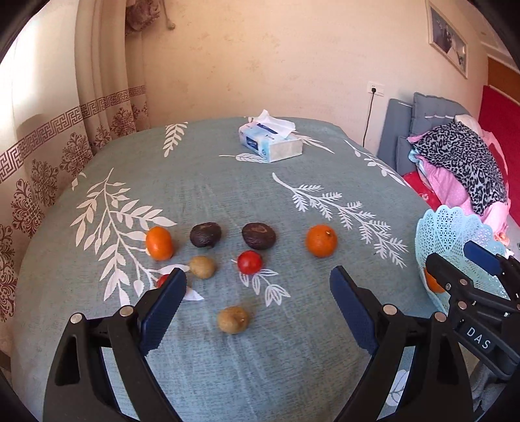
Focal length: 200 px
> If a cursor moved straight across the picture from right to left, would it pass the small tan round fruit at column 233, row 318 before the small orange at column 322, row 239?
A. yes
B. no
B. no
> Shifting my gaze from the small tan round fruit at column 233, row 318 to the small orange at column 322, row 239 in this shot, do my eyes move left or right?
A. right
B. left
A. right
